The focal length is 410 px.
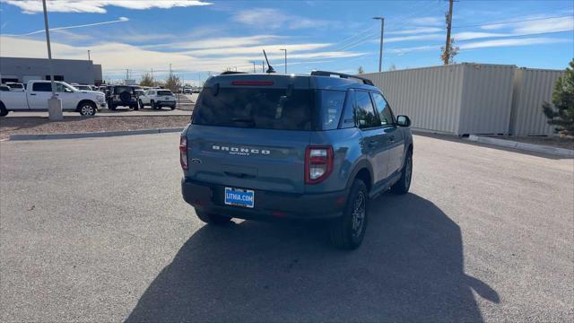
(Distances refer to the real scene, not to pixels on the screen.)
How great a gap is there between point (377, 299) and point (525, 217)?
3.67 m

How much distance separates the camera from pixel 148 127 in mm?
17453

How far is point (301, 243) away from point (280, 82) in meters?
1.83

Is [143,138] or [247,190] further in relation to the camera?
[143,138]

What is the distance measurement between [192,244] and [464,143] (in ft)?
43.8

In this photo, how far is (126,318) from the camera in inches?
120

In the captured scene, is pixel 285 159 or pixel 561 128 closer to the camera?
pixel 285 159

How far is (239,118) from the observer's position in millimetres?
4090

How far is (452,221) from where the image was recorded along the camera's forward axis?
5559mm

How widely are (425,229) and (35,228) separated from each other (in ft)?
15.9

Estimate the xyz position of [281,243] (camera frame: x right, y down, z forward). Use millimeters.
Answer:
(-66, 930, 4590)

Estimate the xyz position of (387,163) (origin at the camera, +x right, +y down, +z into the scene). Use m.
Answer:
(1.37, 0.03, 5.50)

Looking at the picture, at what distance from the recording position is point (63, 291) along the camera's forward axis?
3426 mm

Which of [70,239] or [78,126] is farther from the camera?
[78,126]

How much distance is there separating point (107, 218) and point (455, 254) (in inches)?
171

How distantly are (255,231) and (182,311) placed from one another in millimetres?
1892

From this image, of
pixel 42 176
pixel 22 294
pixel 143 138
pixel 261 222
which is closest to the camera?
pixel 22 294

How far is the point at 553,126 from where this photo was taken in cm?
1769

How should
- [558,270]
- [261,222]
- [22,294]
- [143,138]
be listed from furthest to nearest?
1. [143,138]
2. [261,222]
3. [558,270]
4. [22,294]

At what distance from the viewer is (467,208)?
621 cm

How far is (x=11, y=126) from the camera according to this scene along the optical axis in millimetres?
16266

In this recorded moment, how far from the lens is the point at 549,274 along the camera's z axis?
4000 millimetres

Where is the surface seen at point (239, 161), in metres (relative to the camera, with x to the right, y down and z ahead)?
(-0.46, 0.00, 3.97)
